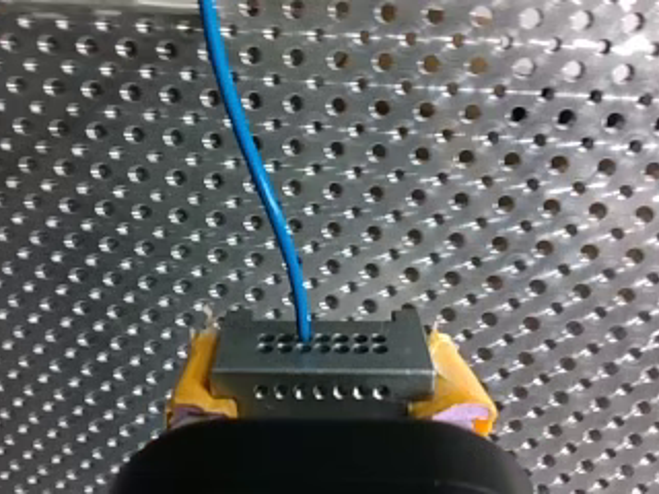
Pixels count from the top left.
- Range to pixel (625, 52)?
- 26.3 centimeters, roughly.
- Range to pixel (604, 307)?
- 30.2 centimeters, roughly.
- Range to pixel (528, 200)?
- 28.9 centimeters, roughly.
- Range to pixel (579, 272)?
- 29.8 centimeters, roughly.
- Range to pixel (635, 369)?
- 31.0 centimeters, roughly.
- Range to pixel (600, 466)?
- 33.2 centimeters, roughly.
